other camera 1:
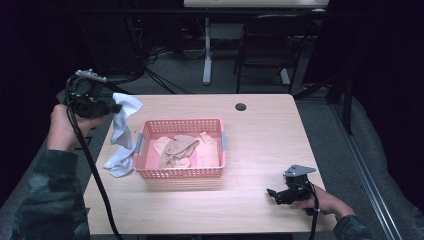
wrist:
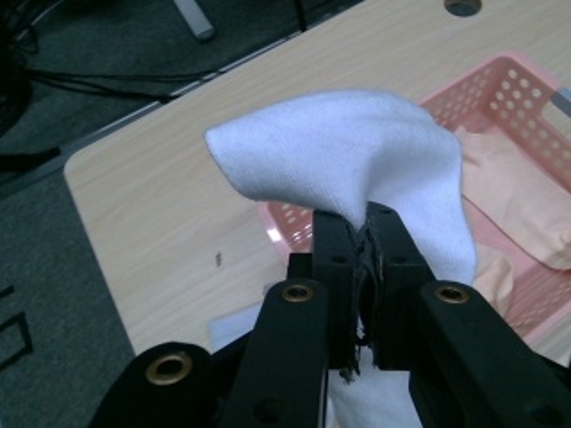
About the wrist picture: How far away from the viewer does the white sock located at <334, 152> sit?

I'd estimate 4.3 inches.

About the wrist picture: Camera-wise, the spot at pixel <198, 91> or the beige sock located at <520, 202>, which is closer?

The nearer one is the beige sock located at <520, 202>.

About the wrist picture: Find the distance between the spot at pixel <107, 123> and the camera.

It's 54.1 inches away.

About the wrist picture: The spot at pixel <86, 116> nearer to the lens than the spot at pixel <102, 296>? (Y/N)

N

